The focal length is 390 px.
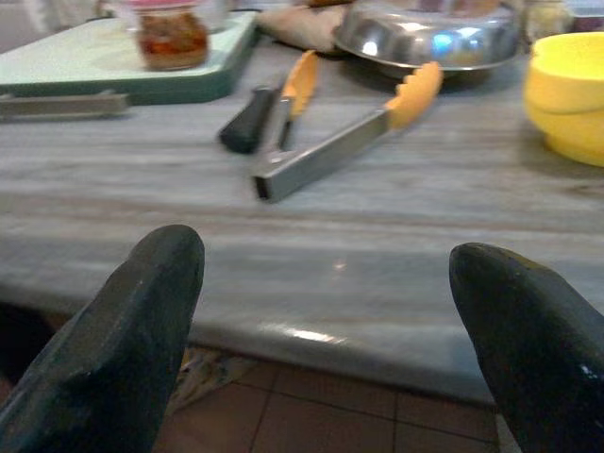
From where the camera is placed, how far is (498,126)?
25.6 centimetres

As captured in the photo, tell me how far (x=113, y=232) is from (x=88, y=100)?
17.3 cm

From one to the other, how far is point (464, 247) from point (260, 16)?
0.495 meters

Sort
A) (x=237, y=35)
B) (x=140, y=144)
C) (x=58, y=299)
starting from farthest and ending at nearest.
(x=237, y=35) → (x=140, y=144) → (x=58, y=299)

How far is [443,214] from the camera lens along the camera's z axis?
0.186m

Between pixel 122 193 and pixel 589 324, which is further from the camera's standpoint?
pixel 122 193

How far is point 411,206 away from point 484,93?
0.548ft

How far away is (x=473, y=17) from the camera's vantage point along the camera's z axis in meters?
0.301

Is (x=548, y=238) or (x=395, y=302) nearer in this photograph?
(x=395, y=302)

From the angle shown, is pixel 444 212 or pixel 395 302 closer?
pixel 395 302

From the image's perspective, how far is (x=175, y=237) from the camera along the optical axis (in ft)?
0.292

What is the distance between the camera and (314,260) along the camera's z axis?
0.542 ft

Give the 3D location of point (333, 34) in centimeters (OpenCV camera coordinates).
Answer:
(2.7, -19.2, 38.2)

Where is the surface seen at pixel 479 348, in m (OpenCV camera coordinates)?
(0.040, 0.028, 0.088)

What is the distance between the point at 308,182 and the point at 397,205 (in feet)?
0.162

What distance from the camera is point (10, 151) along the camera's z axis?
260 mm

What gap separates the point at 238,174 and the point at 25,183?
0.127 m

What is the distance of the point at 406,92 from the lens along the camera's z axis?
243mm

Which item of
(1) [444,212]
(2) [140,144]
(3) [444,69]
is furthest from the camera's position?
(3) [444,69]

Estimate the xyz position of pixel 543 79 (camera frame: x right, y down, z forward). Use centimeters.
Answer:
(12.0, -7.5, 19.4)

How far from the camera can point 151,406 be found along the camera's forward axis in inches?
2.71

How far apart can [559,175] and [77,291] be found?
246mm

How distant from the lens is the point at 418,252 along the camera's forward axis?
16.6cm
